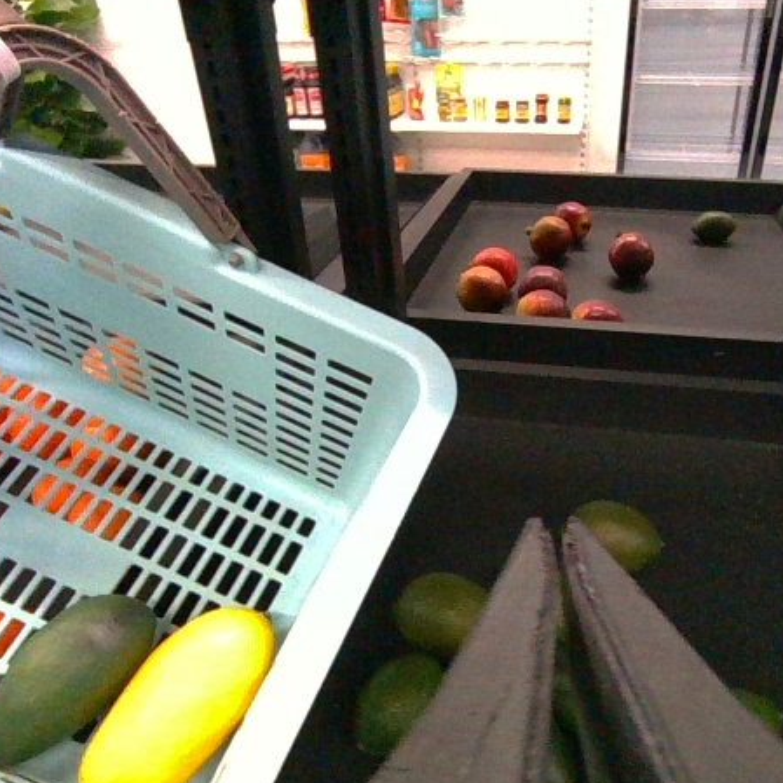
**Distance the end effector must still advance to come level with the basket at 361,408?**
24.8 centimetres.

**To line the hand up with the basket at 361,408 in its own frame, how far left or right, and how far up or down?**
Left: 7.5 centimetres and down: 13.5 centimetres.

